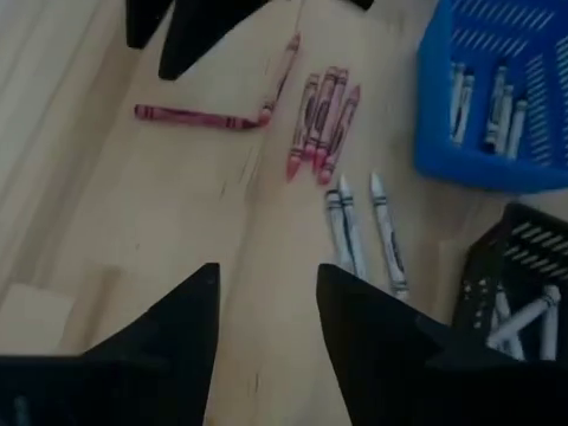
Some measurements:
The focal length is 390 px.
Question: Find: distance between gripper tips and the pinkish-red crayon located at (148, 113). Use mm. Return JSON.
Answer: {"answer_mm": 215}

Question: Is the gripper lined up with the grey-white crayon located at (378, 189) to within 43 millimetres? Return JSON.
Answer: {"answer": false}

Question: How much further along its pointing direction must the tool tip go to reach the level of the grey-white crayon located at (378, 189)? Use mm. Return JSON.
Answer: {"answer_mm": 173}

